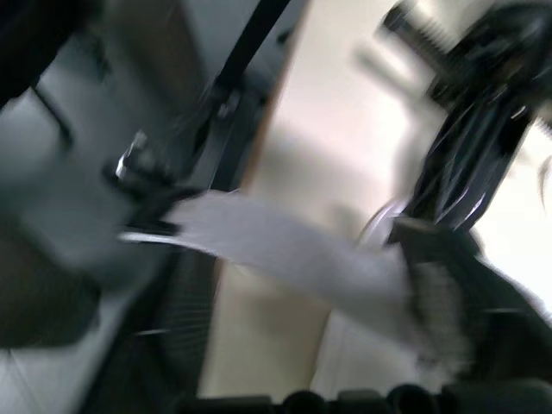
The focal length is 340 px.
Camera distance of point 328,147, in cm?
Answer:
15.8 centimeters
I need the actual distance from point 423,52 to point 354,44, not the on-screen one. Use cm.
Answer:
4.0 centimeters
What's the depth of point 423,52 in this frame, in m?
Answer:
0.151 meters
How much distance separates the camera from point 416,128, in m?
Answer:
0.186 meters
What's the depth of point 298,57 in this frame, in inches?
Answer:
6.4 inches
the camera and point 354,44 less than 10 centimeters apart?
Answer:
no
